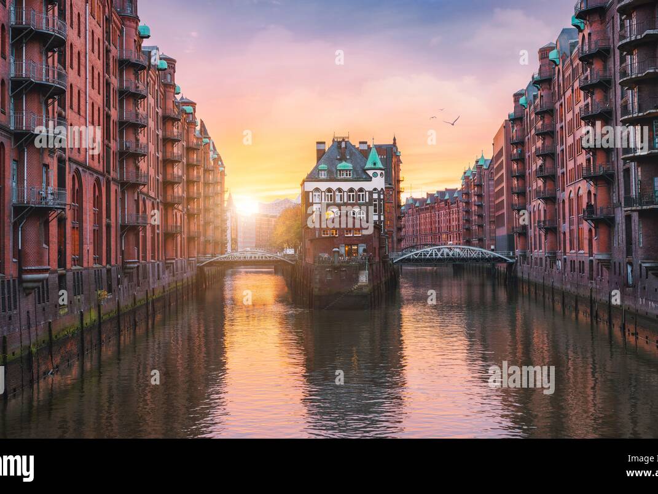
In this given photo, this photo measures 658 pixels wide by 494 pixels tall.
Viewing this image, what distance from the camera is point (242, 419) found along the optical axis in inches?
996

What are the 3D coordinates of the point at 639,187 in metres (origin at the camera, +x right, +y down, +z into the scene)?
(21.33, -4.04, 46.90)

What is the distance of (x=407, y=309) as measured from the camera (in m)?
68.0

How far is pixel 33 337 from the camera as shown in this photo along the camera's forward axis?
3289cm

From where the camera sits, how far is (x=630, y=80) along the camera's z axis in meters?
45.1

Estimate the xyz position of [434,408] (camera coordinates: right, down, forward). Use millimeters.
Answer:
(4114, 6302, 26888)

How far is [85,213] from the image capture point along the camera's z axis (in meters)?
46.4

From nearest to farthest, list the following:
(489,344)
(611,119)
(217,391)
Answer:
(217,391)
(489,344)
(611,119)

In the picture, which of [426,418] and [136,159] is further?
[136,159]

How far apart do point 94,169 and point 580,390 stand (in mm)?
35534

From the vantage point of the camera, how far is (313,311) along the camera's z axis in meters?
64.5

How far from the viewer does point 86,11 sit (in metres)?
47.7

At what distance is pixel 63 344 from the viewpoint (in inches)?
1423

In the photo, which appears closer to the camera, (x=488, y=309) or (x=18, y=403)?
(x=18, y=403)

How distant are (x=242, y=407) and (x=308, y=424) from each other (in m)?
3.72

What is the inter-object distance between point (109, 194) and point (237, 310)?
18662 mm

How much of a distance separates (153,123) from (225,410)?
51.5 metres

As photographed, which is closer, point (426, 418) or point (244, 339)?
point (426, 418)

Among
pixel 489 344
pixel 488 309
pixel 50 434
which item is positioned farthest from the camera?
pixel 488 309

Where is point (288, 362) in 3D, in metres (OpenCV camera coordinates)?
(-2.21, 6.28, 37.70)

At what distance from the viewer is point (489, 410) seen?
2621 centimetres

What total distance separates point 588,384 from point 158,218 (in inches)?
2129

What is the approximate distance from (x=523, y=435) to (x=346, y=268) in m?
47.9
